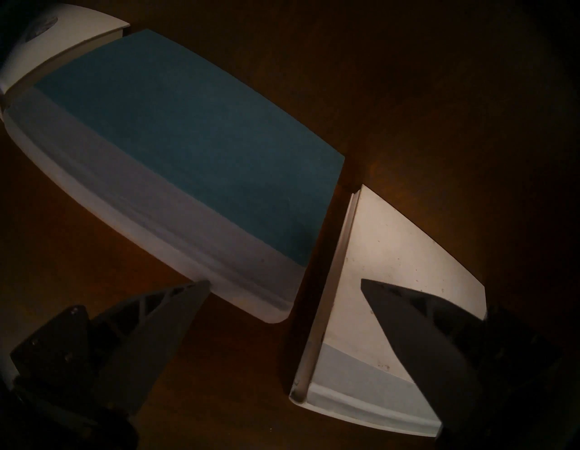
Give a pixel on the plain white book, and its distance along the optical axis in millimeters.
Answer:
[392, 267], 188 millimeters

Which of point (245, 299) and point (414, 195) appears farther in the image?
point (414, 195)

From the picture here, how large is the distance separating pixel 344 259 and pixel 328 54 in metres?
0.16

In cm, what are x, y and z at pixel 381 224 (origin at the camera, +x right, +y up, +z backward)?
(9.1, -0.2, -20.7)

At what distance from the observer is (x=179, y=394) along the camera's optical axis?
4.03 inches

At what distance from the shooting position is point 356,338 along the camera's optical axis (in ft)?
0.46

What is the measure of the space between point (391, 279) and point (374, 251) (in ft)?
0.09

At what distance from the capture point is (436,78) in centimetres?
13.6

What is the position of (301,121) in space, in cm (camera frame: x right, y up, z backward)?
(1.4, 9.5, -20.0)

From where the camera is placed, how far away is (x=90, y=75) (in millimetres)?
123

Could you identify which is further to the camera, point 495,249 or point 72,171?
point 495,249

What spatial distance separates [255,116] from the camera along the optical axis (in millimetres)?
176

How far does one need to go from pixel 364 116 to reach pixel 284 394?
213 mm

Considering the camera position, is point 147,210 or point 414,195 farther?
point 414,195

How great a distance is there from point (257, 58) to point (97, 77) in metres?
0.13

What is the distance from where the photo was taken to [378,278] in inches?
6.86

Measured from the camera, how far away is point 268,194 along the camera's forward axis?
5.77 inches

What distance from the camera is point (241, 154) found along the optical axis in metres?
0.15
